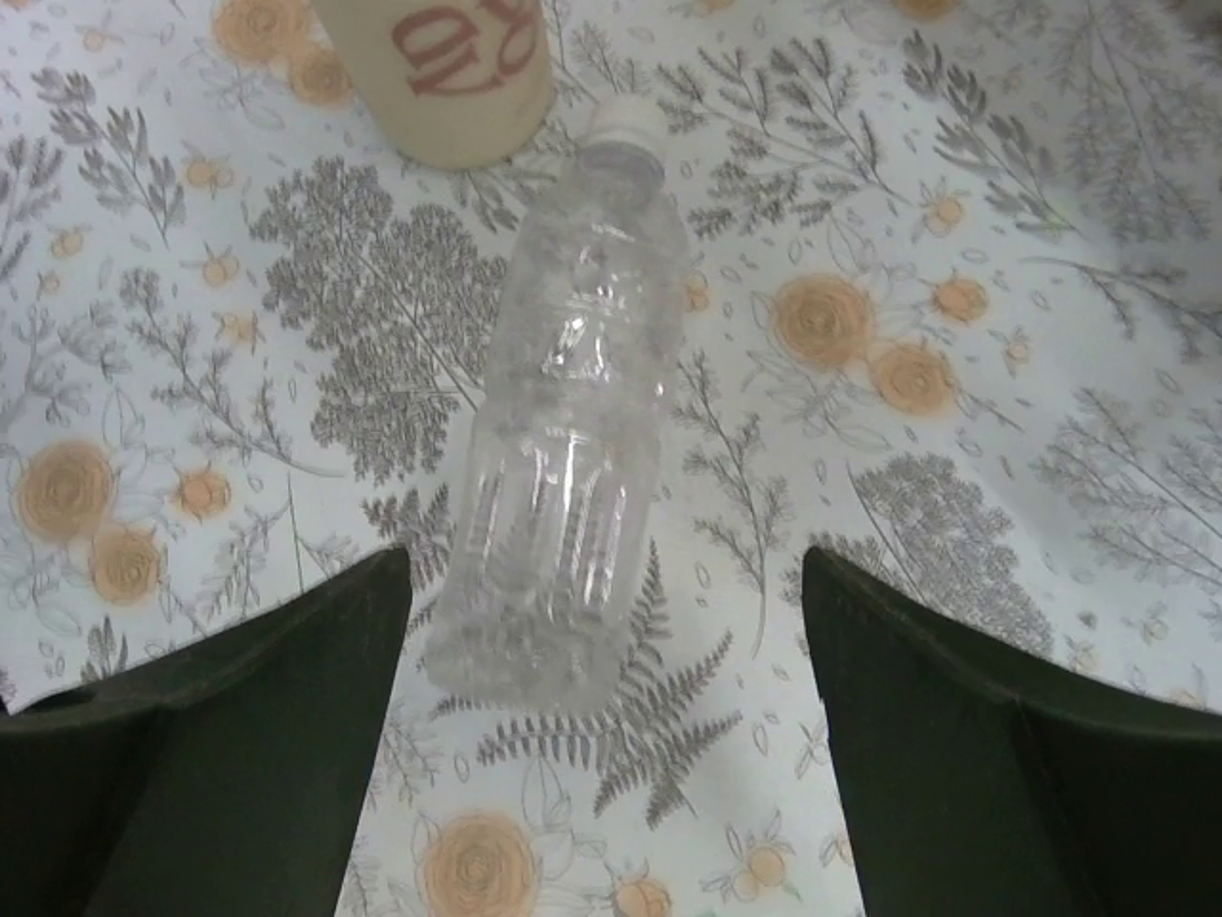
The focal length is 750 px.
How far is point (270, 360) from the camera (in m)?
0.299
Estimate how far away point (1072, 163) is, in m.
0.303
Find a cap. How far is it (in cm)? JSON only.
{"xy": [625, 119], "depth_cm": 26.4}
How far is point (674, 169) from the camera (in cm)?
30.9
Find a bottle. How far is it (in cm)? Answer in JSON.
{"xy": [541, 587], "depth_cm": 26.2}
